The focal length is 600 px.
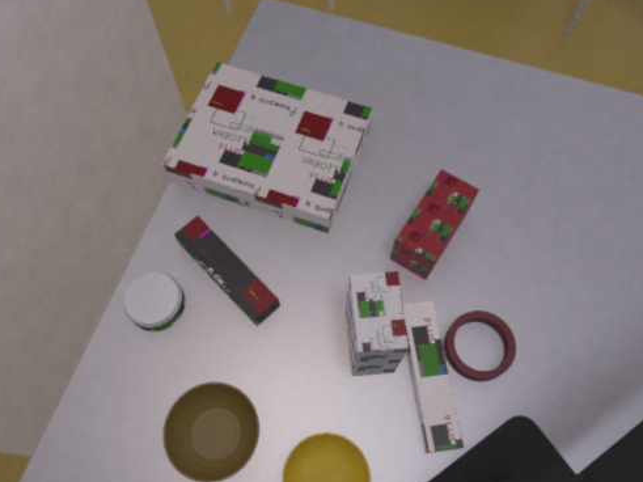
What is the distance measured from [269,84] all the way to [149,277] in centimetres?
36.7

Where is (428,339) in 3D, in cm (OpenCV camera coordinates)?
(15.0, 13.8, 83.2)

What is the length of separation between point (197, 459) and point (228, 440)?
1.83 inches

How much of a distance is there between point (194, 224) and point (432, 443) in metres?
0.460

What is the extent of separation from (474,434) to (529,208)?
364mm

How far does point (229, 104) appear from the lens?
965mm

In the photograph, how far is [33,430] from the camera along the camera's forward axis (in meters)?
1.365

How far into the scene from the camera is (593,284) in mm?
902

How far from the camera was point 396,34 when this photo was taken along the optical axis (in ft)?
3.577

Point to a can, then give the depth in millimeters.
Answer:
[153, 300], 857 millimeters

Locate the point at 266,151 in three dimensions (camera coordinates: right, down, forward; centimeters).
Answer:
(-8.6, -14.0, 93.0)

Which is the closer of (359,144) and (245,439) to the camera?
(245,439)

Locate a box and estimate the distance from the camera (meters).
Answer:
(375,324), 0.715 meters

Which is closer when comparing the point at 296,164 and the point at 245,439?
the point at 245,439

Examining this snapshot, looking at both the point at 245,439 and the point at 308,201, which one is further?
the point at 308,201

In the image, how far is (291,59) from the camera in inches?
42.06

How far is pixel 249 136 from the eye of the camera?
0.941 meters

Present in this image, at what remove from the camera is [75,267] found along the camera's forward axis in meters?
1.324

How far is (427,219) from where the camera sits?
33.83 inches
